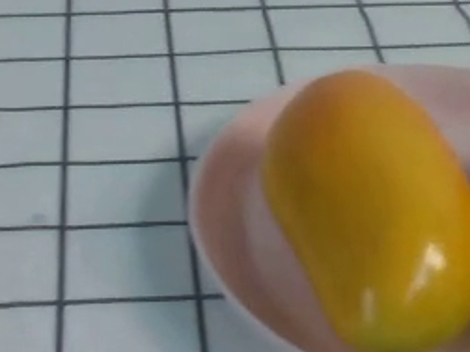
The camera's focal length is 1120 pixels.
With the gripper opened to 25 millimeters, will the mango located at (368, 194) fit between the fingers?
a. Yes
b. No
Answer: b.
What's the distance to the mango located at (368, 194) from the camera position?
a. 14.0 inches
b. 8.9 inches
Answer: a.
